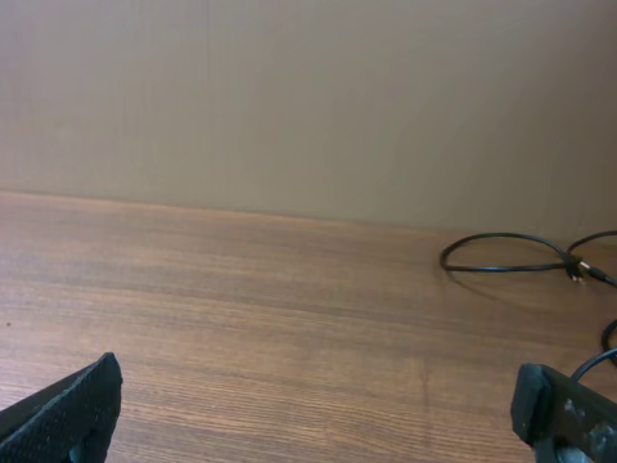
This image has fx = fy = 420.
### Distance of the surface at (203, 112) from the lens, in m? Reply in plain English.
Looks like 0.597 meters.

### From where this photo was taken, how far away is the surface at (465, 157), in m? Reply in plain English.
The depth is 0.569 meters.

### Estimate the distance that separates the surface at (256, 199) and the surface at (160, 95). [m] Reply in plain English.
I get 0.200 meters.

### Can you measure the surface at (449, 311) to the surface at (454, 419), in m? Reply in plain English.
0.140 meters

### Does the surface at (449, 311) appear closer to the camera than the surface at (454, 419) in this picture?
no

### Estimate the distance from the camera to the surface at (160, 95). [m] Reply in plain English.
0.597 meters or so.

